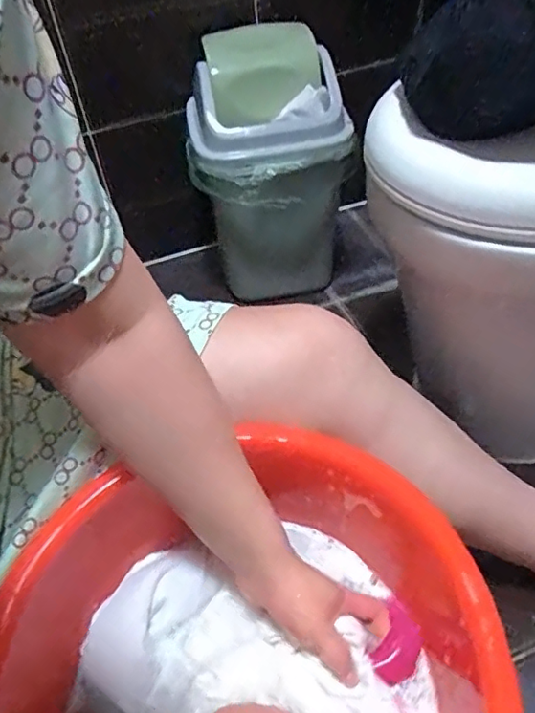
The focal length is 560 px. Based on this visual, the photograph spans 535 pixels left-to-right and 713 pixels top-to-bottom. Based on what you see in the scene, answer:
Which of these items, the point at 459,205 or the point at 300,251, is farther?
the point at 300,251

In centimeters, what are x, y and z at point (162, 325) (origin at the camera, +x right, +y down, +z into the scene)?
(-7.0, -2.1, 37.1)

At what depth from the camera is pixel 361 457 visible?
0.44 meters

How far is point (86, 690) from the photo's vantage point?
0.46 metres

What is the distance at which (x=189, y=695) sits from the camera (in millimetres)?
427

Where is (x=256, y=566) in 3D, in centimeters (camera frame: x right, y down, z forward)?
(-0.8, 15.9, 41.8)

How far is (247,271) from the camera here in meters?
1.04

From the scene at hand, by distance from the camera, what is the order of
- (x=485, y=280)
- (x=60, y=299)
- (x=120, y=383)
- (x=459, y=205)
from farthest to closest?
(x=485, y=280) → (x=459, y=205) → (x=120, y=383) → (x=60, y=299)

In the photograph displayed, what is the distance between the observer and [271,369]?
48.4 centimetres

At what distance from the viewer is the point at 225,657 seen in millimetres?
464

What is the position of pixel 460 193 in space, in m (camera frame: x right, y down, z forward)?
(0.156, -0.132, 0.457)

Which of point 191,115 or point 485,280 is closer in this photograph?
point 485,280

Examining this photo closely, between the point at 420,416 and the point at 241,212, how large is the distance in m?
0.53

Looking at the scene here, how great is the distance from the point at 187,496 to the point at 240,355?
141 mm

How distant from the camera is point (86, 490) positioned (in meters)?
0.45

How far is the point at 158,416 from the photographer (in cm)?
38.0

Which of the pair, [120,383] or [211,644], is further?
[211,644]

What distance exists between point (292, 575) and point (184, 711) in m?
0.13

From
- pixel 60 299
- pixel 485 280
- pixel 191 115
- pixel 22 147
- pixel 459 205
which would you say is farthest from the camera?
pixel 191 115

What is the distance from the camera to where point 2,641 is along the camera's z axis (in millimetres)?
364

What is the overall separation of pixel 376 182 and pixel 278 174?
0.32 metres

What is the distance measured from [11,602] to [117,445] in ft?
0.43

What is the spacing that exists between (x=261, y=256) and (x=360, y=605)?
2.114ft
